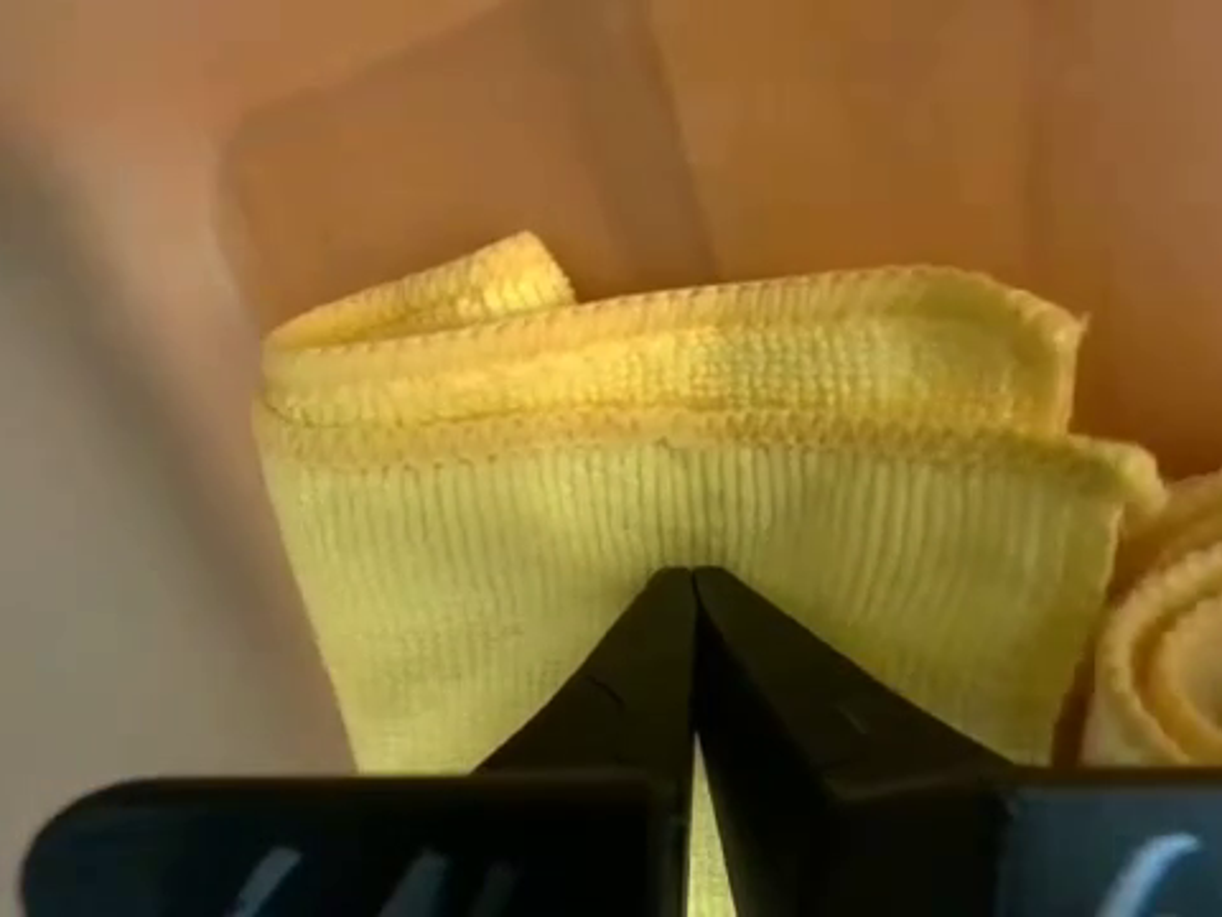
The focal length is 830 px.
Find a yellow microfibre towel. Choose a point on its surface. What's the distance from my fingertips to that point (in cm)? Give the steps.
Where the fingertips would meet: pixel (696, 602), depth ≈ 10.9 cm
Yellow microfibre towel: pixel (535, 444), depth ≈ 10.3 cm
Forward = object depth - fingertip depth = 10.3 - 10.9 = -0.6 cm
Right of the fingertips ≈ -2.1 cm
Down from the fingertips ≈ -2.1 cm
Total distance = √(forward² + right² + down²) = √((-0.6)² + (-2.1)² + (-2.1)²) = 3.0 cm
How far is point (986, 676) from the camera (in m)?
0.102
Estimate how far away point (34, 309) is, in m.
0.135
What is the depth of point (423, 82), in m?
0.102
